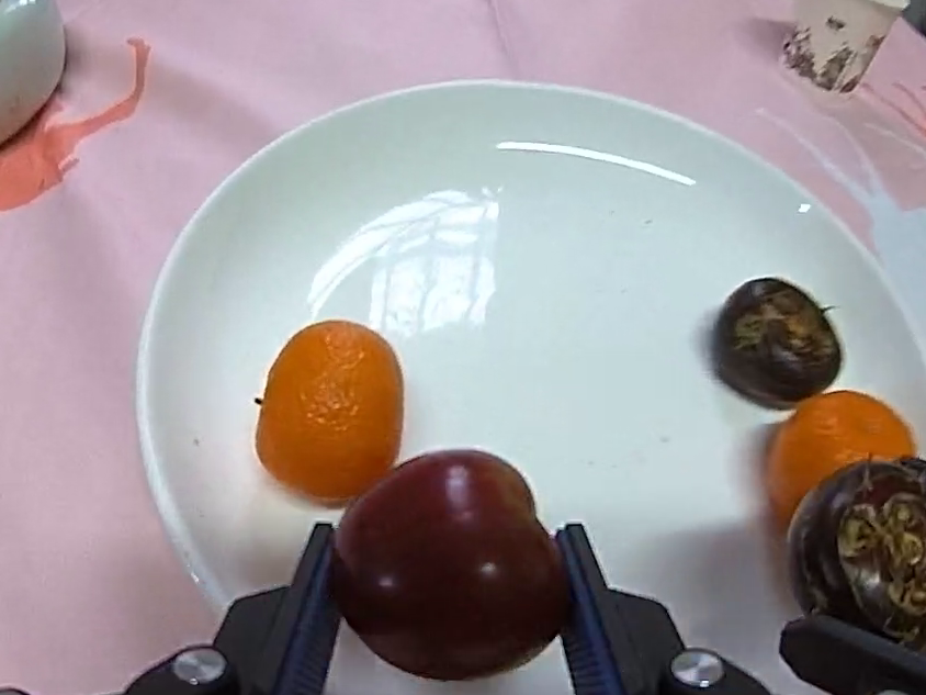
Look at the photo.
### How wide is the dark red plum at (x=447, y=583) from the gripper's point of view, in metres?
0.036 m

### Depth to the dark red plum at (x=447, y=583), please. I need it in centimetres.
9.7 cm

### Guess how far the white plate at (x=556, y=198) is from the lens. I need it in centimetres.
25.6 cm

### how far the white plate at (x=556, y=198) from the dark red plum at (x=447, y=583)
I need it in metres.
0.192 m

